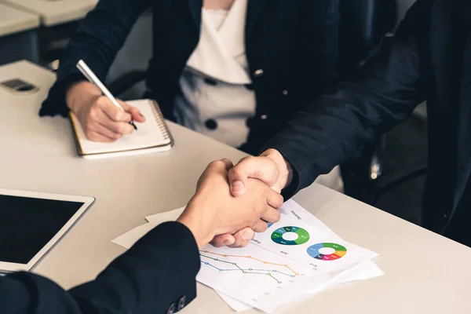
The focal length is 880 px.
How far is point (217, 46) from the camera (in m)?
1.692
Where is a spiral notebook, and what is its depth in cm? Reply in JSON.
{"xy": [130, 142], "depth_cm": 144.8}
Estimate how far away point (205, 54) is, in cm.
171.6
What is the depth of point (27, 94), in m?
1.640
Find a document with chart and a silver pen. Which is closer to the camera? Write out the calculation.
Document with chart: at (279, 264), depth ≈ 117.6 cm
Silver pen: at (99, 85), depth ≈ 146.3 cm
Compare the depths: 117.6 < 146.3
Closer: document with chart
